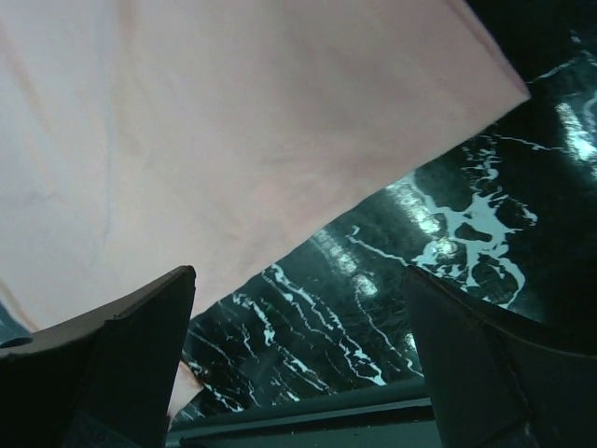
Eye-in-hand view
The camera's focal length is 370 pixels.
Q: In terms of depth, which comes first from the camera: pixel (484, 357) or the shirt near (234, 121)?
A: I'd say pixel (484, 357).
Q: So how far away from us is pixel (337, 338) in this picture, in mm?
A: Roughly 276 mm from the viewpoint.
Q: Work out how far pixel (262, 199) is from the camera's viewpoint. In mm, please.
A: I'd say 230 mm.
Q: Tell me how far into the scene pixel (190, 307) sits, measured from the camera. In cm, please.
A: 14.7 cm from the camera.
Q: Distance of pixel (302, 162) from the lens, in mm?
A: It's roughly 204 mm from the lens.
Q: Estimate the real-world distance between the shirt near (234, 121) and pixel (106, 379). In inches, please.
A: Looks like 6.2 in.
